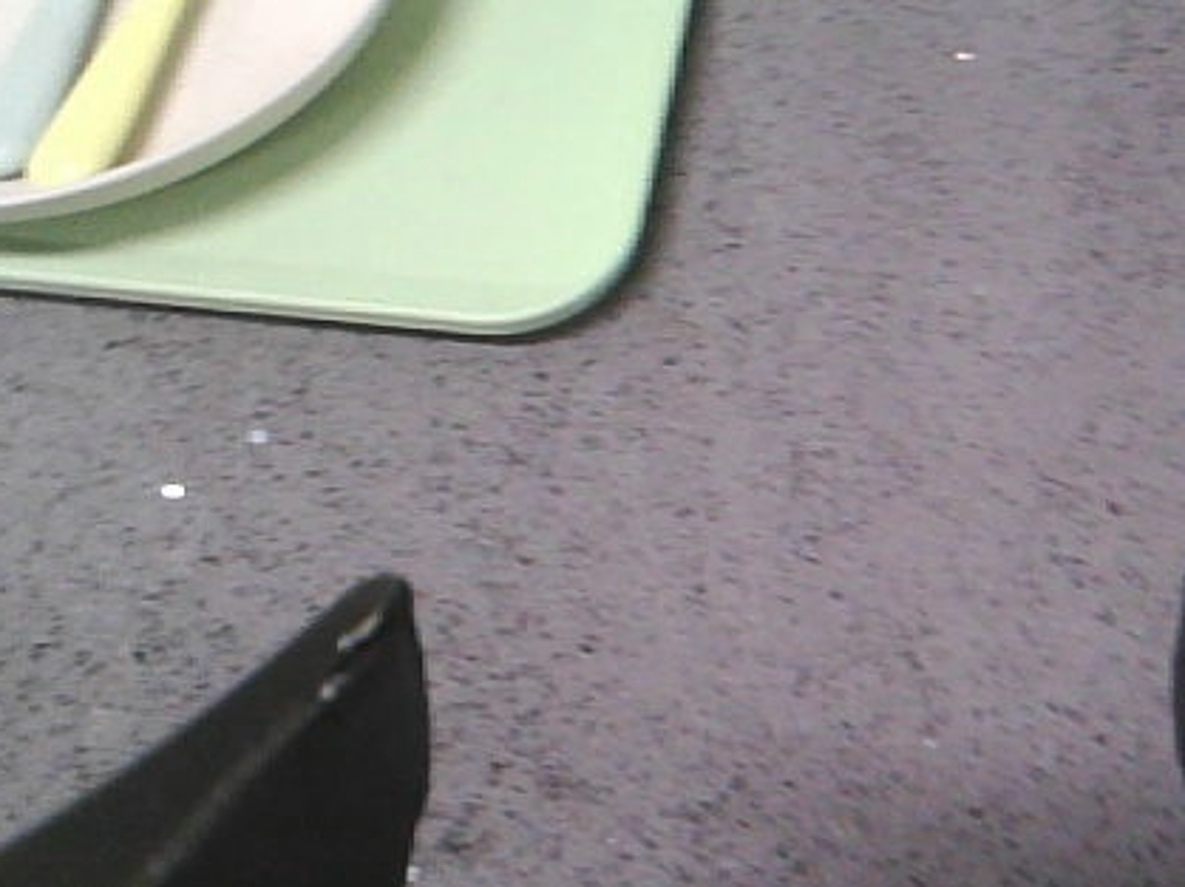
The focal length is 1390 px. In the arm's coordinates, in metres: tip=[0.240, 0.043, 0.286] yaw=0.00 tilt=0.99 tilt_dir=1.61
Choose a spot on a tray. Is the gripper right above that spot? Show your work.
Tray: at (559, 63)
Where the gripper would land: below the image
Gap right in the image: about -0.080 m
Gap up in the image: about 0.243 m
Image right, in the arm's axes = (cos(yaw), sin(yaw)) = (cos(0.00), sin(0.00)) = (1.000, 0.000)
Image up, in the arm's axes = (-sin(yaw), cos(yaw)) = (0.000, 1.000)
Move = gap right * image right + gap up * image up = -0.080 * (1.000, 0.000) + 0.243 * (0.000, 1.000) = (-0.080, 0.243) m
Goal = tip + move = (0.240, 0.043) + (-0.080, 0.243) = (0.160, 0.286) m
Length of the move = sqrt((-0.080)^2 + 0.243^2) = 0.256 m
Lined up (within 0.02 m)? 0.256 >= 0.02, so no
